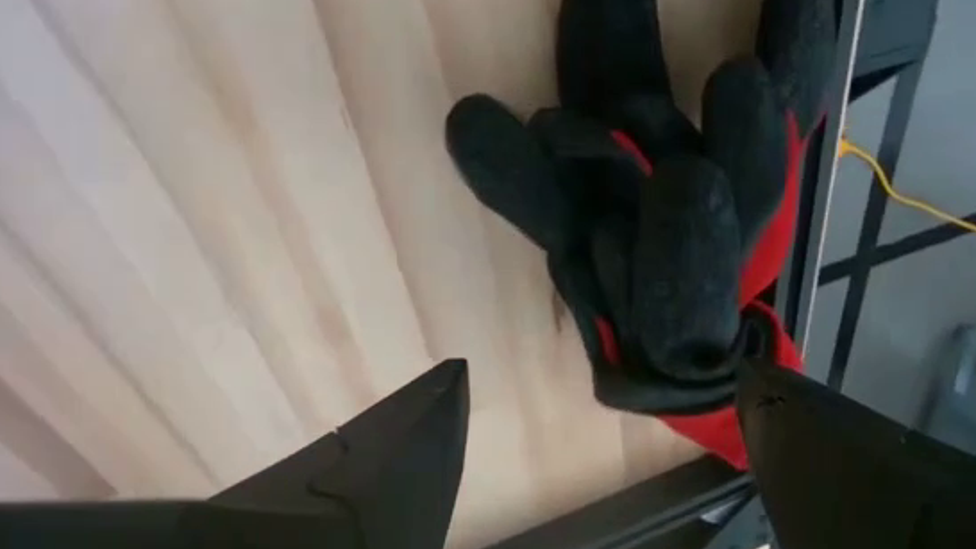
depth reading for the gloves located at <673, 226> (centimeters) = 14.1
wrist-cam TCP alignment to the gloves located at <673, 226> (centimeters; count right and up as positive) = (+1.9, +1.9)
